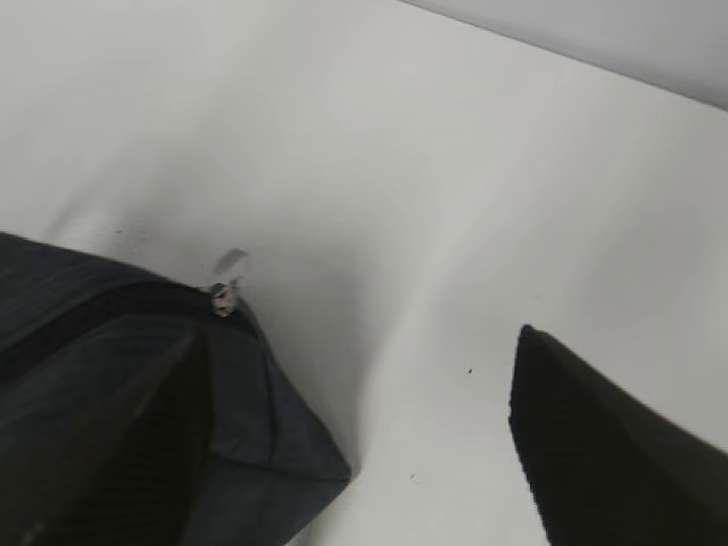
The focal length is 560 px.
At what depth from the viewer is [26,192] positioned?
1.340 ft

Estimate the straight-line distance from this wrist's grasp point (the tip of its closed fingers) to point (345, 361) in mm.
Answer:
191

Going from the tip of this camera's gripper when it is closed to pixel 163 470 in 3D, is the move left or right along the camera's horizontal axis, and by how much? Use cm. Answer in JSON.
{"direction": "left", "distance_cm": 3.3}

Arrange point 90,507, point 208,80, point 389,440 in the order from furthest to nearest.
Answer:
point 208,80 → point 389,440 → point 90,507

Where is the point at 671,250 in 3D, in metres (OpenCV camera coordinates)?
(0.157, -0.001, 0.289)

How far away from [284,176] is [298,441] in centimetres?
16.4

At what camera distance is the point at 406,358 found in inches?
11.84

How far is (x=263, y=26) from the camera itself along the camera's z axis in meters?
0.410

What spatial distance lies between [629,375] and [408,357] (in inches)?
4.27

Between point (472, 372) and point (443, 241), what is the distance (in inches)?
2.97

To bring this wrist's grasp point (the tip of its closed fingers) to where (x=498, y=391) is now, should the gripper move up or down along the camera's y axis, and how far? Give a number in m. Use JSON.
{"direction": "down", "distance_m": 0.045}

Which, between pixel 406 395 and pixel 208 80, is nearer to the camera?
pixel 406 395

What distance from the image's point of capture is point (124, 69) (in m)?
0.427

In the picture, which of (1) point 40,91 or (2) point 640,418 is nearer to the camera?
(2) point 640,418

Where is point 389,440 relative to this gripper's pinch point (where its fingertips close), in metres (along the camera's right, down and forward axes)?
(0.013, 0.072, 0.169)

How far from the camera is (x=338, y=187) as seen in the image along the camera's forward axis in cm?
34.9

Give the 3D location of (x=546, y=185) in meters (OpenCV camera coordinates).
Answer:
(0.102, -0.038, 0.316)

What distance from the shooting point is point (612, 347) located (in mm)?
279

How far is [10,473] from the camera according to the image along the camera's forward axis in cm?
7.1

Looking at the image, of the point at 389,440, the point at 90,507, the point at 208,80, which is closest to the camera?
the point at 90,507

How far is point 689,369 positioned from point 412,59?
9.53 inches

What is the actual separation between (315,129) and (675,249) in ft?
0.729

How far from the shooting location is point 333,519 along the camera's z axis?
0.284 metres

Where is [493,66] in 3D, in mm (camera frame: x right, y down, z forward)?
(80, -117, 353)

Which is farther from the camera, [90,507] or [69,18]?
[69,18]

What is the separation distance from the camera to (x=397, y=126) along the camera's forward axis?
353 millimetres
